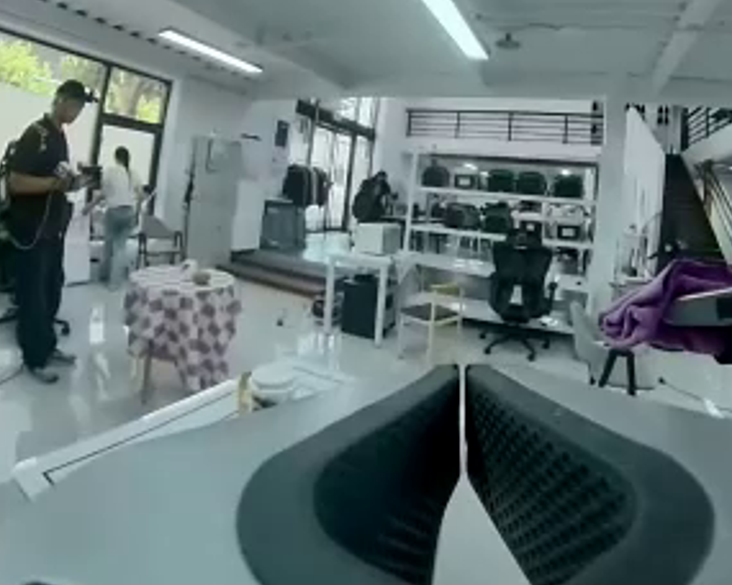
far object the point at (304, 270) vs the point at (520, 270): The point at (304, 270).
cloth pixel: (676, 293)
